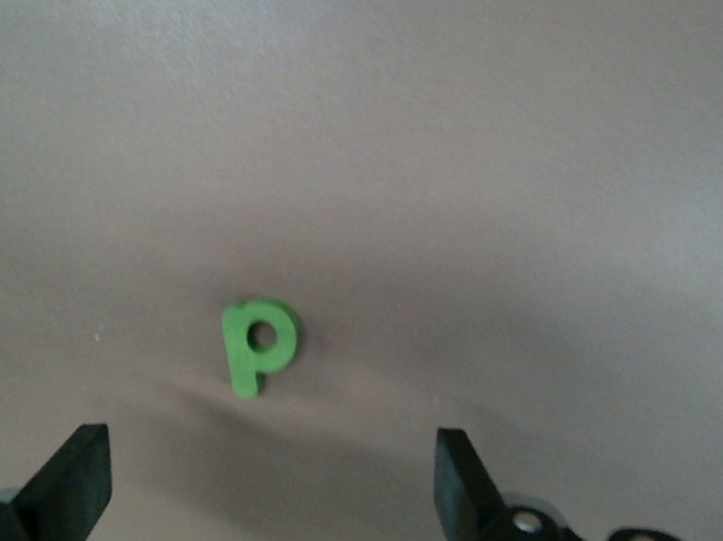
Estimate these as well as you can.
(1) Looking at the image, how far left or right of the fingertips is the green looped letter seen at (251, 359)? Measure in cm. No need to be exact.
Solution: left by 1 cm
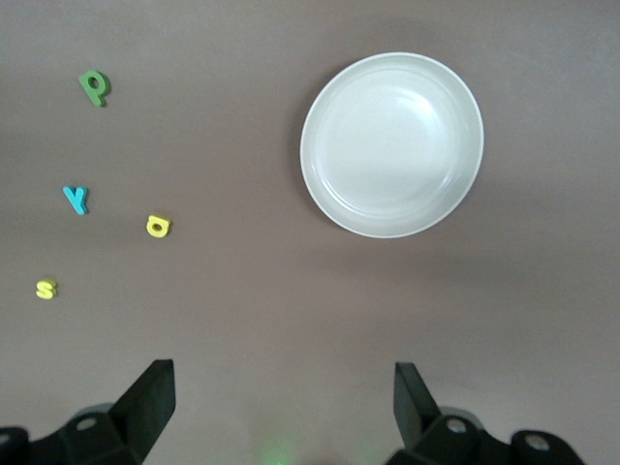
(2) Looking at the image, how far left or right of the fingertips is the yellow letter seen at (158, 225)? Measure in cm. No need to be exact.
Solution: left by 17 cm
